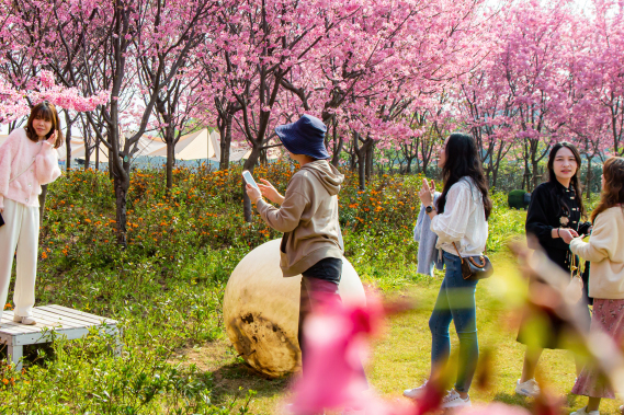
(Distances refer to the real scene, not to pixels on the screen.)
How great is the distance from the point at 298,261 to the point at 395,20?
850 centimetres

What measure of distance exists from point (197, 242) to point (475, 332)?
19.2ft

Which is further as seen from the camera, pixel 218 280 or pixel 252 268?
pixel 218 280

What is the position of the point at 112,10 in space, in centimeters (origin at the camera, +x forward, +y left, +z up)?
(933, 271, 269)

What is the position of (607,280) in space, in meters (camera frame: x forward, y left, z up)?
(4.76, -1.84, -0.46)

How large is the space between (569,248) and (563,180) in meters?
0.48

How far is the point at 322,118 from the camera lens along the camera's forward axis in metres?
12.7

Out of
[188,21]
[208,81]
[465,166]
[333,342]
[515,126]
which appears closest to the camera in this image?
[333,342]

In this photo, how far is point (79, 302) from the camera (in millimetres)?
7567

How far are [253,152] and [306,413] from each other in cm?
963

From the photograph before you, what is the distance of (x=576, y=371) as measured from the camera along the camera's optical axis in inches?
244

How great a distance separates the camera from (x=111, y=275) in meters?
8.42

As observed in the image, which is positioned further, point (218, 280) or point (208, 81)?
point (208, 81)

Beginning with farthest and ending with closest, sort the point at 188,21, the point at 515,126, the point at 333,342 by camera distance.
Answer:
the point at 515,126, the point at 188,21, the point at 333,342

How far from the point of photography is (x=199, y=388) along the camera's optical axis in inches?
181

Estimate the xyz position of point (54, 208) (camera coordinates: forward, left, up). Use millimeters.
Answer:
(11199, 4240, -20)

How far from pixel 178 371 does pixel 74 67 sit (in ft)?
28.3

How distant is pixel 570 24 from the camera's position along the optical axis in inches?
909

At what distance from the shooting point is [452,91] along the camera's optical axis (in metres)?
23.2

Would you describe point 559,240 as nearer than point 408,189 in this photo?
Yes

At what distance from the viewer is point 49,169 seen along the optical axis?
5.36 metres

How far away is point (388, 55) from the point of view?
11.6 metres

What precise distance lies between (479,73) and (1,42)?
1629cm
